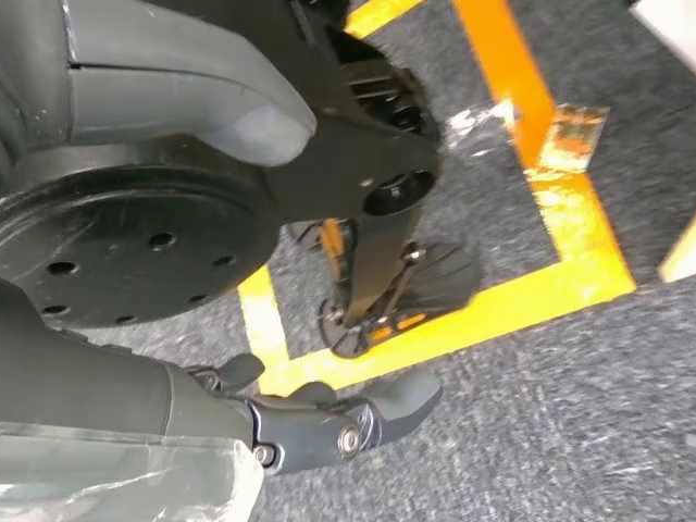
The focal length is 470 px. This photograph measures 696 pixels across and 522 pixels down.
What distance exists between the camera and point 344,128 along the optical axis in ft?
0.76

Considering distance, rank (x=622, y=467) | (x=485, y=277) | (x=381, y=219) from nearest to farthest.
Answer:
1. (x=381, y=219)
2. (x=622, y=467)
3. (x=485, y=277)

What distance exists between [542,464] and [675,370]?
0.665ft

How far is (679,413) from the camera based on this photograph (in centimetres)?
59.1

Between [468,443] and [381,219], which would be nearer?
[381,219]

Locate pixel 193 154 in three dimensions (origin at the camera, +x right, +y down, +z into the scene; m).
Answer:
(-0.051, -0.035, 0.152)

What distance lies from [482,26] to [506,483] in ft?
2.41

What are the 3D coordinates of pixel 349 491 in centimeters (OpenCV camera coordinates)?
(0.2, 36.6, 73.9)

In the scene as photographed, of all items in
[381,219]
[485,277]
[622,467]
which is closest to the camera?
[381,219]

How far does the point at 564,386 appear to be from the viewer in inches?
25.48

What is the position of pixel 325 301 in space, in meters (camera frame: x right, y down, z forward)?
(-0.040, 0.071, 0.812)

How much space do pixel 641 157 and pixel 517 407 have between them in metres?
0.39

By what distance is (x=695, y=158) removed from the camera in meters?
0.65

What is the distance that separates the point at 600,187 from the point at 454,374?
33.9 centimetres

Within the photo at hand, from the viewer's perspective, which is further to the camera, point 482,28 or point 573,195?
point 482,28

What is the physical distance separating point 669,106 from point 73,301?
2.552ft

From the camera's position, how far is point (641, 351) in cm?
62.1

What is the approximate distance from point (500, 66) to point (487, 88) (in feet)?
0.14

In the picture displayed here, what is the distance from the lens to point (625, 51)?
0.72 metres

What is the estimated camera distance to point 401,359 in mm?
748

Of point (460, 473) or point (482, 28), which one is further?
point (482, 28)

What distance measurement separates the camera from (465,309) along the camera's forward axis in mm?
726

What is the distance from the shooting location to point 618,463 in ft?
1.98
